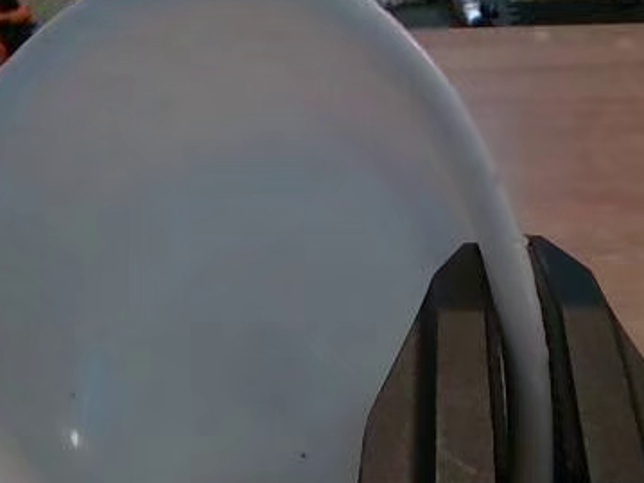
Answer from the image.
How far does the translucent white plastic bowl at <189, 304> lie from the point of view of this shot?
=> approx. 14.7 centimeters
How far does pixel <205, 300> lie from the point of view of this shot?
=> approx. 14.6 centimeters
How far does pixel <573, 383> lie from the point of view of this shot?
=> approx. 7.3 centimeters
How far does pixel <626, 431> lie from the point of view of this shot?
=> approx. 6.9 centimeters
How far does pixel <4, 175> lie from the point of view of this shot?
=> approx. 15.1 centimeters
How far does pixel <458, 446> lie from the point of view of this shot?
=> approx. 6.9 centimeters
